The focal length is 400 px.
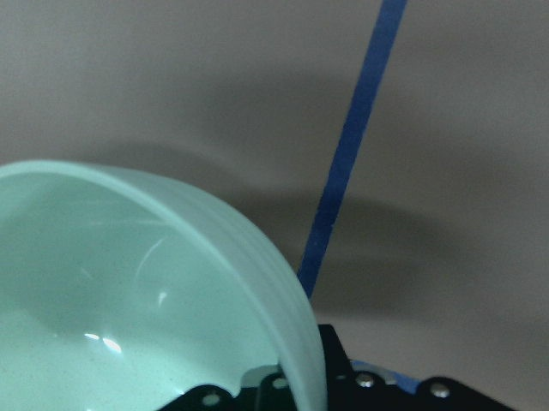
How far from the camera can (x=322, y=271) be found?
194 millimetres

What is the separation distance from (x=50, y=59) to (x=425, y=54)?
17.4 cm

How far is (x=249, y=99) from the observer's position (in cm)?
18.3

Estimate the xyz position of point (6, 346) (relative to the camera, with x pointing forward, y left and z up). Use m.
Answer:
(0.173, 0.119, -0.062)

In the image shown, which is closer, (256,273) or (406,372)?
(256,273)

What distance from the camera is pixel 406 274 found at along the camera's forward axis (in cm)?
18.9

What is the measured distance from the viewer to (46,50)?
189 millimetres

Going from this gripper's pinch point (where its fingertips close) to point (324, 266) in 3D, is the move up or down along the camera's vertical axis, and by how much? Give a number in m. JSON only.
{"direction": "up", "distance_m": 0.028}

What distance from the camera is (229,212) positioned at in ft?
0.537

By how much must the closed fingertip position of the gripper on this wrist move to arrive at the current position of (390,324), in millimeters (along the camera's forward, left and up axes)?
(34, -43, -1)

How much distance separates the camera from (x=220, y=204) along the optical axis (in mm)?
166

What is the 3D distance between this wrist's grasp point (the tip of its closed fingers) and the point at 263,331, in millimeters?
21

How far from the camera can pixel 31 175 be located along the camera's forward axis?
6.30 inches

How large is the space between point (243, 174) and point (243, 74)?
0.046 m

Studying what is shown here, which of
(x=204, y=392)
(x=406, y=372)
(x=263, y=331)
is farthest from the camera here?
(x=406, y=372)

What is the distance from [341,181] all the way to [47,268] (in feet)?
0.457

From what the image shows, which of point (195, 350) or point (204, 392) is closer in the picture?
point (204, 392)

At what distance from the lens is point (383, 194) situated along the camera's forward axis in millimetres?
183

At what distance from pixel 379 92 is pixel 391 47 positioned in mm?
20

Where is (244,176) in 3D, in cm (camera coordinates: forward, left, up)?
(19.0, 1.6, 1.3)

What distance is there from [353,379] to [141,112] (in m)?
0.150

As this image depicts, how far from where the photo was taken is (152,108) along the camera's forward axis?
190 millimetres

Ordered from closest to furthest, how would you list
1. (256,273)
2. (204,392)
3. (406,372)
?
1. (204,392)
2. (256,273)
3. (406,372)

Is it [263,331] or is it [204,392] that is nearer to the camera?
[204,392]

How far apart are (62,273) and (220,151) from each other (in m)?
0.092

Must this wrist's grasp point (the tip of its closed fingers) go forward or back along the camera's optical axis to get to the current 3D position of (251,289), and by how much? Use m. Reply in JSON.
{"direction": "back", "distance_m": 0.026}

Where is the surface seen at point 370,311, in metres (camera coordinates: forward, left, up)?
(0.195, -0.045, -0.052)
